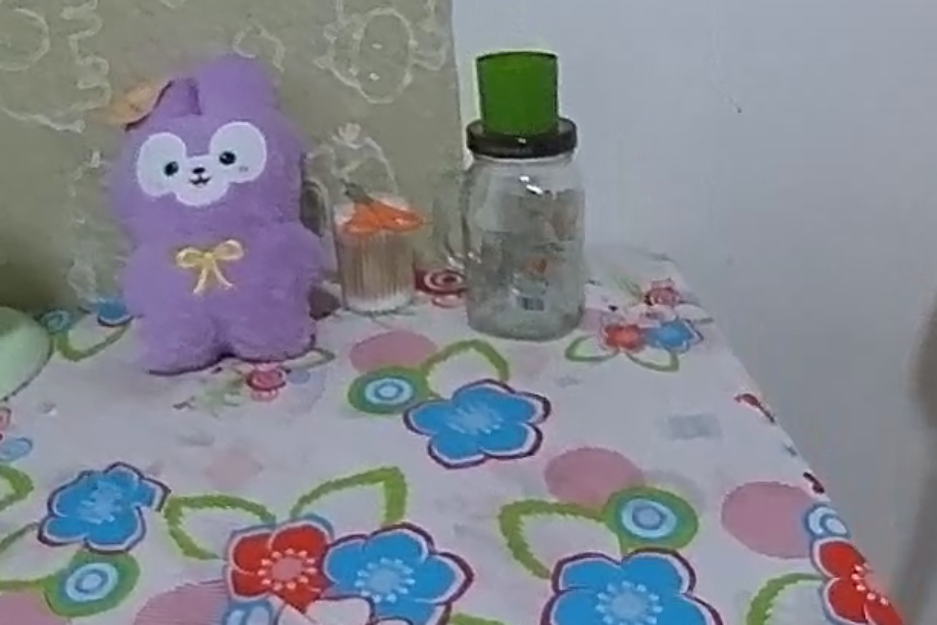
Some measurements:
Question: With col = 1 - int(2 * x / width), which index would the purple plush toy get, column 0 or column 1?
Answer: column 1

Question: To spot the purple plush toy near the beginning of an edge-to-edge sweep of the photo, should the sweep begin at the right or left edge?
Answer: left

